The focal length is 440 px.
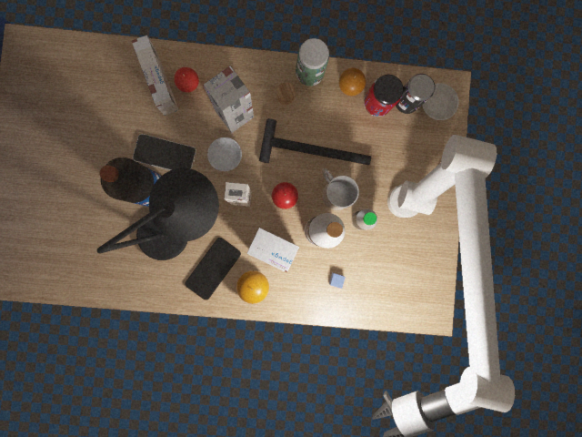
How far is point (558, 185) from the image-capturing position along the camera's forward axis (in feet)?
6.84

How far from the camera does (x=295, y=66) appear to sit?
1.16 meters

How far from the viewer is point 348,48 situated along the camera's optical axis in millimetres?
2068

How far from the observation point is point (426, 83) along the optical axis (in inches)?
41.06

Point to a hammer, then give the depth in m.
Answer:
(304, 147), 1.123 m

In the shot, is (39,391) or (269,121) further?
(39,391)

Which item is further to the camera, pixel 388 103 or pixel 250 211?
pixel 250 211

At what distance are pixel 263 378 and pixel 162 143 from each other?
1281 mm

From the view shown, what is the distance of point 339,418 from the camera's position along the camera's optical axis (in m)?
2.00

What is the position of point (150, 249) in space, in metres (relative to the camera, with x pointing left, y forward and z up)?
(0.354, 1.105, -0.079)

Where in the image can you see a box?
(273, 249)

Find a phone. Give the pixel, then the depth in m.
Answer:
(163, 153), 1.125 m

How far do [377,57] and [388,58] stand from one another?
0.05 meters

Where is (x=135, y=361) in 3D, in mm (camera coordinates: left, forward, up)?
(697, 1975, -644)

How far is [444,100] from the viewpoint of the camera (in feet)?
3.82

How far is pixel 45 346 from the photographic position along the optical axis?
1961 millimetres

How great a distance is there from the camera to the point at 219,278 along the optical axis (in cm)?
111.9

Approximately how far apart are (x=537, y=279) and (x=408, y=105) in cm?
141.9

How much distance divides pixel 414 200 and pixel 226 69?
0.51m

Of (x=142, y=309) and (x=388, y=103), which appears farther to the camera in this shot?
(x=142, y=309)
